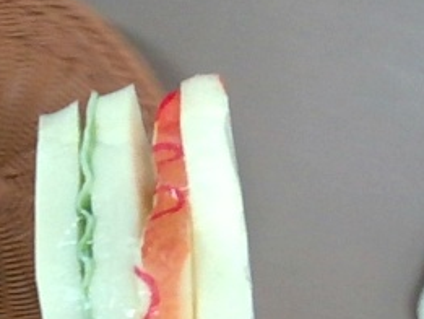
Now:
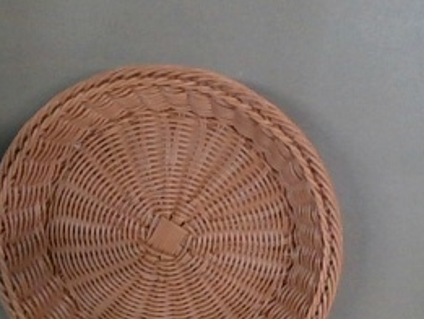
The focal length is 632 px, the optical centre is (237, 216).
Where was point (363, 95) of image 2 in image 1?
[252, 77]
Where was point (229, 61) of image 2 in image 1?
out of view
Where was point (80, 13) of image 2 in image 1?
out of view
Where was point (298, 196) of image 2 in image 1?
hidden
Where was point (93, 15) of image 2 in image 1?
out of view
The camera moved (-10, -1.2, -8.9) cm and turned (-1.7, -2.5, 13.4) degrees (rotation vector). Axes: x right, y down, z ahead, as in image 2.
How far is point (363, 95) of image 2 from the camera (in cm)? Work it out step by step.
Same point in image 1: (252, 77)
Lens distortion: small
With the camera's turn undone = (252, 77) rotated by (1.7, 2.5, -13.4) degrees = (244, 54)
Disparity in x = 244 - 363 = -119 px
Pixels from centre = 244 - 237 = 7 px
Depth = (focal length * move right - pixels from centre * move ahead) / disparity = (632 * (-10) - 7 * (-8.9)) / (-119) = (-6320 - (-62.3)) / (-119) = -6257.7 / (-119) = 52.6 cm
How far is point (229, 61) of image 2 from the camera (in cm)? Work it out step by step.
Same point in image 1: out of view, so can't triangulate
Depth by eye ~ 52.8 cm
